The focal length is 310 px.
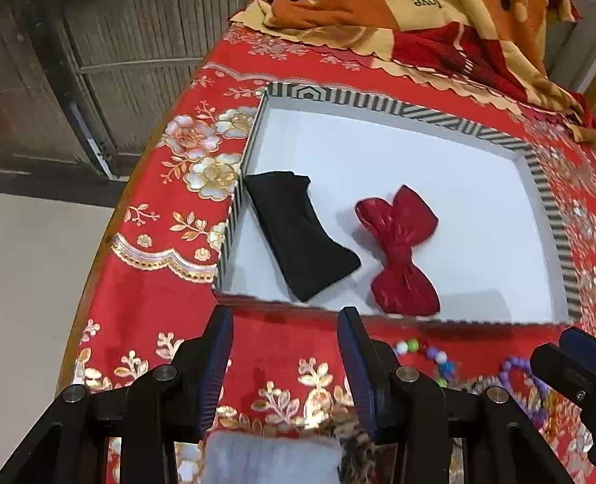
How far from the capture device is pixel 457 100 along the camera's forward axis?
0.385 meters

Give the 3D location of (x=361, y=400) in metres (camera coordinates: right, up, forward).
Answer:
(0.019, -0.046, 0.082)

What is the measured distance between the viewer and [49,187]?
1.177 metres

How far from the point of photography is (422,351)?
212mm

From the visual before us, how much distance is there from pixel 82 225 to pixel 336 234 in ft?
4.234

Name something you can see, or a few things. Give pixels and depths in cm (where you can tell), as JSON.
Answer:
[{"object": "purple bead string", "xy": [516, 365]}, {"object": "colourful bead bracelet", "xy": [433, 355]}, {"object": "leopard-print scrunchie", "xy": [356, 454], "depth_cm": 16.2}, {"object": "red bow", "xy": [399, 255], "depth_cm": 22.9}, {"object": "white fluffy band", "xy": [273, 471]}, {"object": "folded black band", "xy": [297, 233]}]

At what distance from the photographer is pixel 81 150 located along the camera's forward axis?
1.027m

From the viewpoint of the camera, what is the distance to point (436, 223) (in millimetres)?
254

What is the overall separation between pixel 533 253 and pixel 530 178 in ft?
0.328

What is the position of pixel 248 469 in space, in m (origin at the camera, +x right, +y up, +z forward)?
(-0.026, -0.126, 0.139)

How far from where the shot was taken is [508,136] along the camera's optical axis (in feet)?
0.982

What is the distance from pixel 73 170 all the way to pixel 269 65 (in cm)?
128.5

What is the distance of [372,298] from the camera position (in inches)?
9.11

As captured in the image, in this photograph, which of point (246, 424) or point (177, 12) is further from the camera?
point (177, 12)

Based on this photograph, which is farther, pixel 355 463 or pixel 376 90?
pixel 376 90

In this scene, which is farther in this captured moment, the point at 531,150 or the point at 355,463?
the point at 531,150

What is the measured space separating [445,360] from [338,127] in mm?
246

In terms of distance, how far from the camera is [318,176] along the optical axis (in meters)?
0.282
